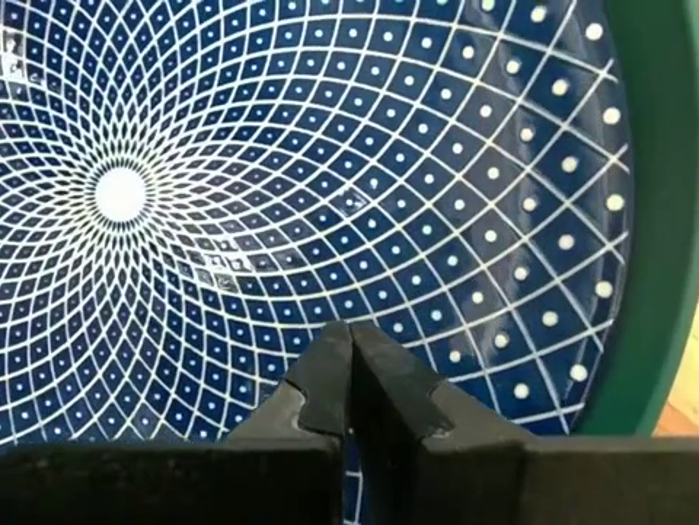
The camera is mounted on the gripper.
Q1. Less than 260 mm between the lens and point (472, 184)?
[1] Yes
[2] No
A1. 1

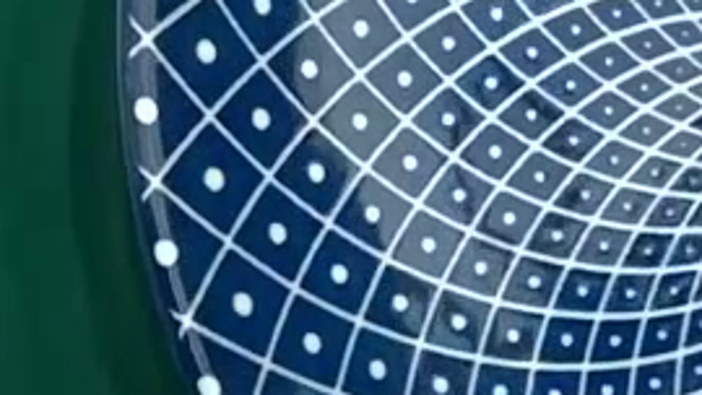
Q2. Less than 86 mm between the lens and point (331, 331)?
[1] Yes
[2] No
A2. 2

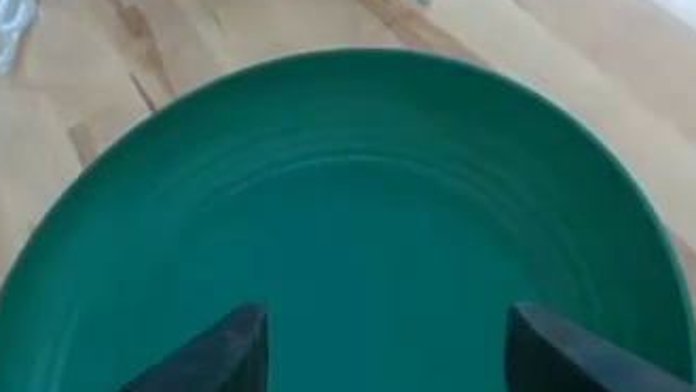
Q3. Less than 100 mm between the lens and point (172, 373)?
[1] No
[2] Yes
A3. 2

